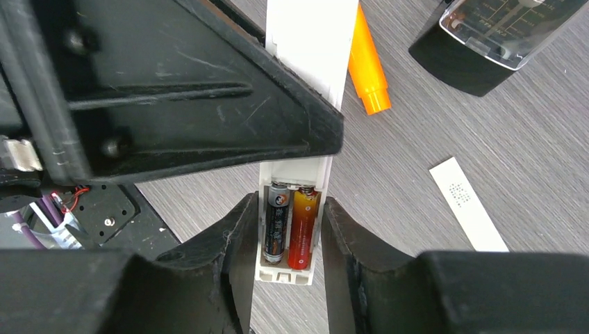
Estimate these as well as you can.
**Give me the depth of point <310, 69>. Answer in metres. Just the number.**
0.10

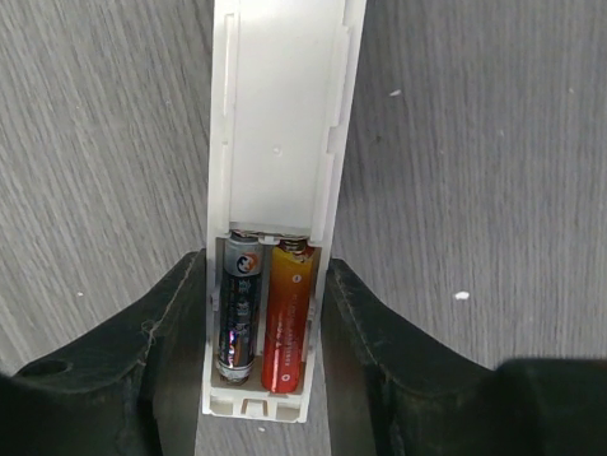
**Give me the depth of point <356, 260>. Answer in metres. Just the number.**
0.19

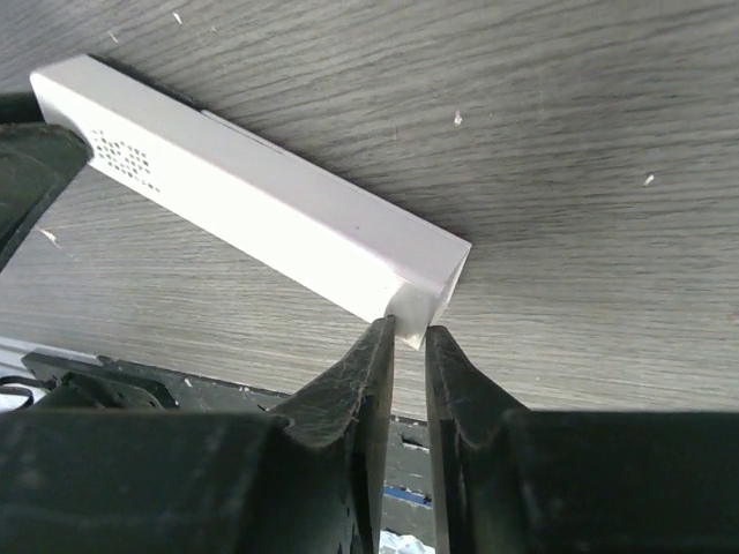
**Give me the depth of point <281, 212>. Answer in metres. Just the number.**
0.15

